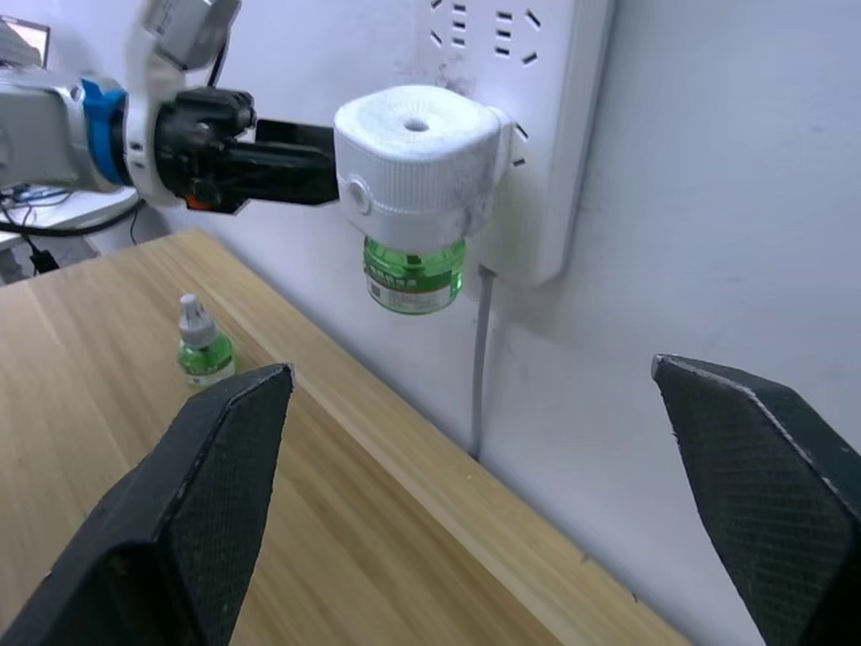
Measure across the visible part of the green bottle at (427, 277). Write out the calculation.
Physical span ~ 4.1 cm
Edge pixels: (366, 275), (462, 279)
Span in pixels = sqrt((462 - 366)**2 + (279 - 275)**2) = 96 px
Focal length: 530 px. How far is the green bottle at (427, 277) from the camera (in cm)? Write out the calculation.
Distance = focal length * physical span / span in pixels = 530 * 4.1 / 96 = 22.6 cm
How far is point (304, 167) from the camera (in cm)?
24.3
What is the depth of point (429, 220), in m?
0.189
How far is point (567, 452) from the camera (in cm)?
34.9
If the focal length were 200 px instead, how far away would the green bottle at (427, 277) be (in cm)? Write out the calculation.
Distance = focal length * physical span / span in pixels = 200 * 4.1 / 96 = 8.5 cm
